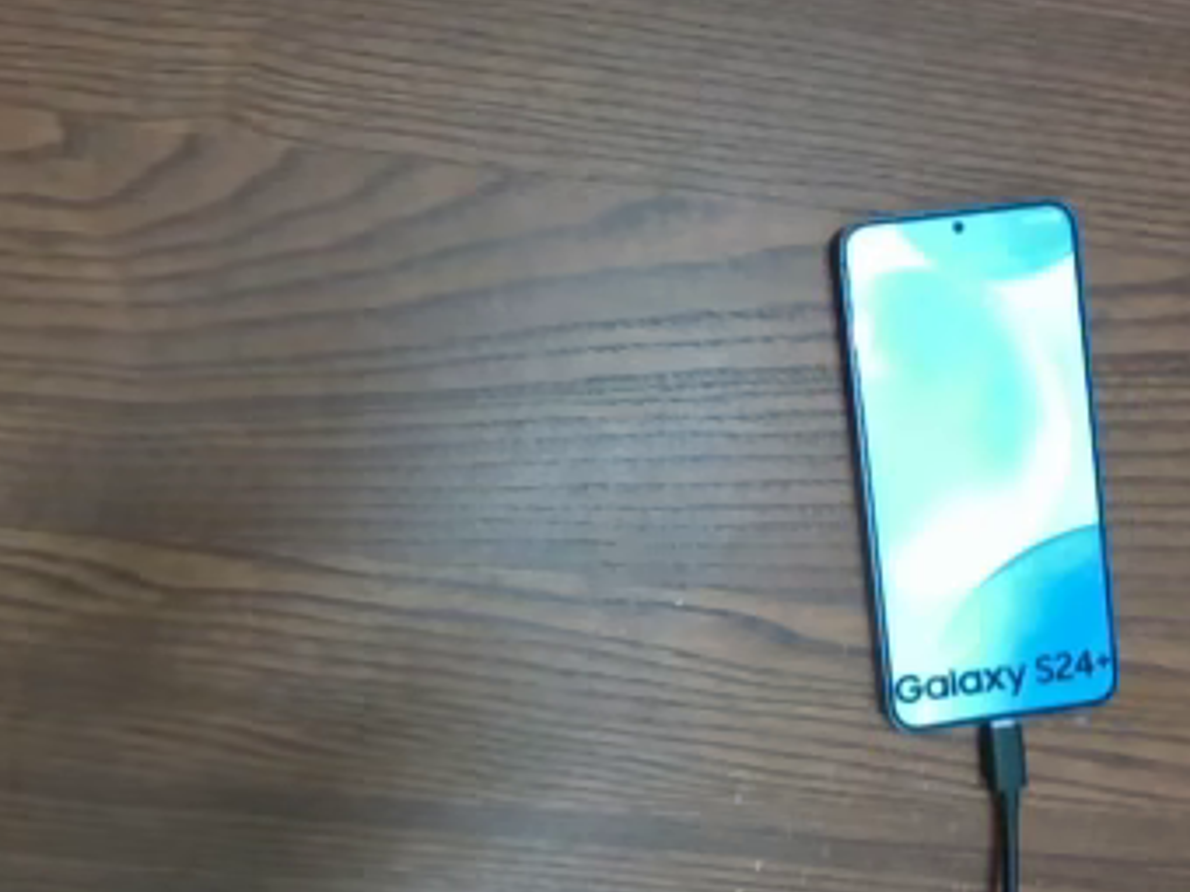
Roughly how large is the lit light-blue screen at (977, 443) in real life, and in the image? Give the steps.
Physical span ≈ 15.3 cm
Opposite edges: (955, 216), (1004, 714)
Apparent span = sqrt((1004 - 955)^2 + (714 - 216)^2) = 500 px
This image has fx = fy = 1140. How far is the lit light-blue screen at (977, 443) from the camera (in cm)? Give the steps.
Distance = focal length * physical span / apparent span = 1140 * 15.3 / 500 = 34.9 cm
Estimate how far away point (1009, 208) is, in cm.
34.4
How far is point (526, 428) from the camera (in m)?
0.346
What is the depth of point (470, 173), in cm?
34.0
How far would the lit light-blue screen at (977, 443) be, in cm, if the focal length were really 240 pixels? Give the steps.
Distance = focal length * physical span / apparent span = 240 * 15.3 / 500 = 7.3 cm
